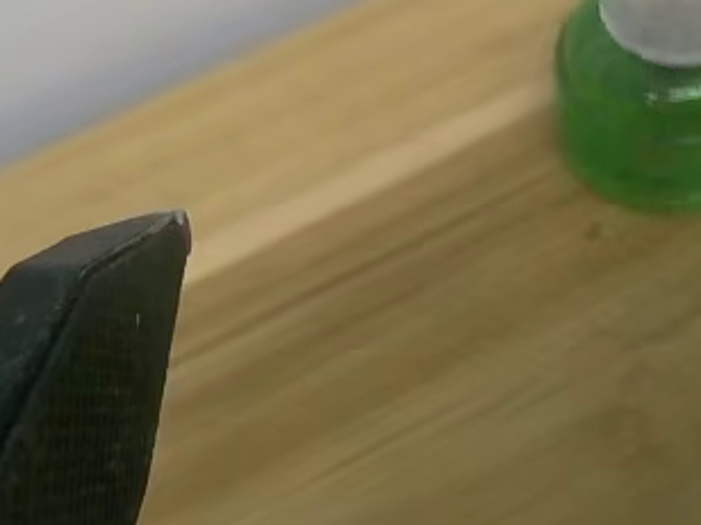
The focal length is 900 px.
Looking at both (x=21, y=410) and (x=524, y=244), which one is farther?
(x=524, y=244)

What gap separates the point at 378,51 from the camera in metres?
0.257

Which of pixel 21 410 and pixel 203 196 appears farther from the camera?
pixel 203 196

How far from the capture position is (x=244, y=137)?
0.252 m

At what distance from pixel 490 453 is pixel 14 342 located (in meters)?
0.140

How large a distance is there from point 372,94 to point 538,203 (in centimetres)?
6.0

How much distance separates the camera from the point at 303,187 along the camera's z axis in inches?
9.36

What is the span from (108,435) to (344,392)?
0.426 ft

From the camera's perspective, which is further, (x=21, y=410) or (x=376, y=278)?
(x=376, y=278)

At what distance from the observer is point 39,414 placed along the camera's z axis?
0.067 metres

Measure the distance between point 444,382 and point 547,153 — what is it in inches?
2.56

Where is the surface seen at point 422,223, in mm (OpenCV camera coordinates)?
(18, -10, 222)

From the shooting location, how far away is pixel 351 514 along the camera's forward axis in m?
0.196

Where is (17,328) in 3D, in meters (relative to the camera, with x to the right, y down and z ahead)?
(-0.026, 0.005, 0.073)

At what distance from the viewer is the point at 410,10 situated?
0.862ft

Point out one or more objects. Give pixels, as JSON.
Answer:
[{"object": "bottle", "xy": [677, 55]}]

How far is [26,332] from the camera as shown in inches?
2.81

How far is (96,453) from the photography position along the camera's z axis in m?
0.077
